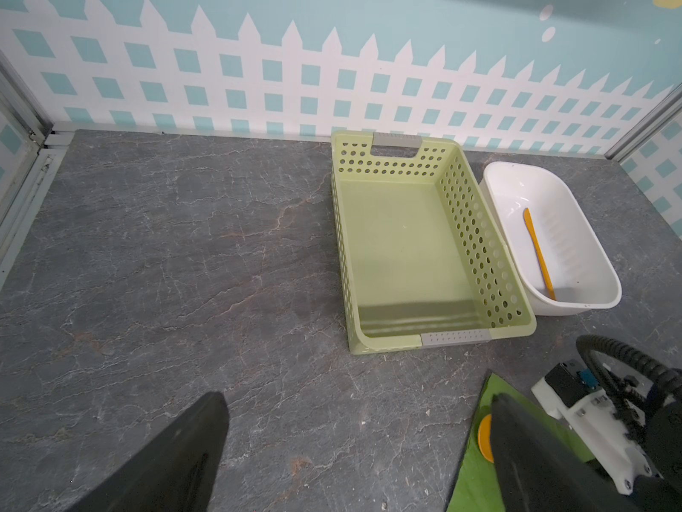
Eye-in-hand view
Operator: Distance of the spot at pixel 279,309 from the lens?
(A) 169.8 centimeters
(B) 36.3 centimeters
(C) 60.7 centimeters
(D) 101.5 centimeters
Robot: B
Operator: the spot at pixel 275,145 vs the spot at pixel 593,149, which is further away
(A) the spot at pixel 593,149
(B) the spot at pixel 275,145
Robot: A
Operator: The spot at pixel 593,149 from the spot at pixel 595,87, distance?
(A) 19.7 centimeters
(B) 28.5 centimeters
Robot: A
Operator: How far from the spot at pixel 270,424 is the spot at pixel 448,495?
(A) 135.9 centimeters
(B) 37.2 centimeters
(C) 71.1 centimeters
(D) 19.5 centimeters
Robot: D
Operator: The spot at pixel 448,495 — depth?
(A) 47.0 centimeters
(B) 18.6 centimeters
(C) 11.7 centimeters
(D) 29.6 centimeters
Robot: D
